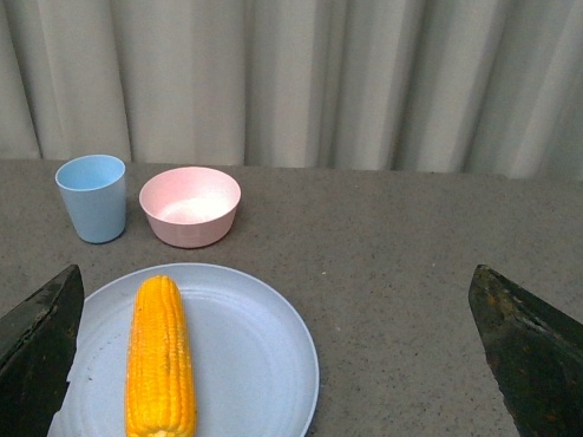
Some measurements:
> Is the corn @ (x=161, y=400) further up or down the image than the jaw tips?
Down
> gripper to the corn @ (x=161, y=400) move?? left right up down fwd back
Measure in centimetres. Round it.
Left by 6cm, down by 23cm, forward by 13cm
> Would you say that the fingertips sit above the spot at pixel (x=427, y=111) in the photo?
No
